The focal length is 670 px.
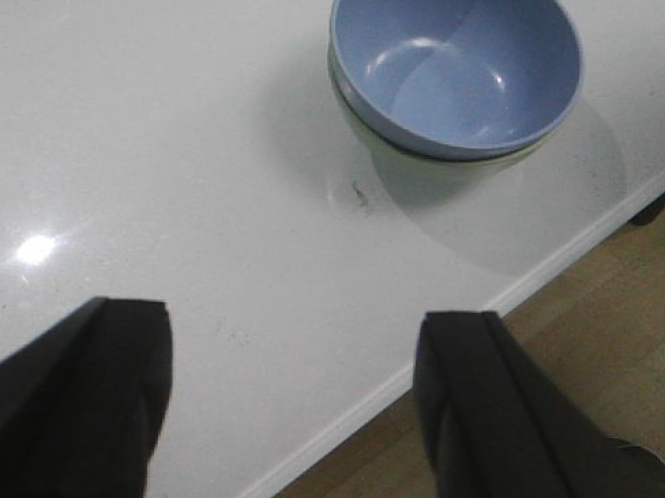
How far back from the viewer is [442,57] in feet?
1.331

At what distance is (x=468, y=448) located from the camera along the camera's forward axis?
8.6 centimetres

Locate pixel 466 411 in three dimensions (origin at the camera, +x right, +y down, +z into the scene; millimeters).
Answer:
(17, 21, 91)

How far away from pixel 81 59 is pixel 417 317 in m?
0.268

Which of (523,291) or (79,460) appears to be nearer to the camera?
(79,460)

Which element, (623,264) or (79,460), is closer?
(79,460)

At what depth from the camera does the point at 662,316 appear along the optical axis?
1166 mm

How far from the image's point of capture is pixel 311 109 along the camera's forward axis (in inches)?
16.15

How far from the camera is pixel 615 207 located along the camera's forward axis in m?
0.386

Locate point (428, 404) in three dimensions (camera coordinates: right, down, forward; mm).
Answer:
(15, 24, 106)

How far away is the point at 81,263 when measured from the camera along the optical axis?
14.50 inches

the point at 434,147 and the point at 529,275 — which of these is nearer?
the point at 434,147

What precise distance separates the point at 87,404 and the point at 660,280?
125.2 cm

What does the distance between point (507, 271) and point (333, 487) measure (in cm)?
77.9

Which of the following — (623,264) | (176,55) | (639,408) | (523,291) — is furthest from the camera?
(623,264)

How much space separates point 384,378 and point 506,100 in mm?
176

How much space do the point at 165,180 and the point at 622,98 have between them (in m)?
0.283

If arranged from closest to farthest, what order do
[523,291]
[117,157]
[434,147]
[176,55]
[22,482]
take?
[22,482] < [434,147] < [523,291] < [117,157] < [176,55]

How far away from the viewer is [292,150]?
15.69 inches

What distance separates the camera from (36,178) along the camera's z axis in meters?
0.387

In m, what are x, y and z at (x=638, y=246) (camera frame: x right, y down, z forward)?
(0.537, -0.006, 1.212)

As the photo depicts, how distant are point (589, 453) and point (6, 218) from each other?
0.369m

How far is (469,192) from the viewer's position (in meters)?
0.390
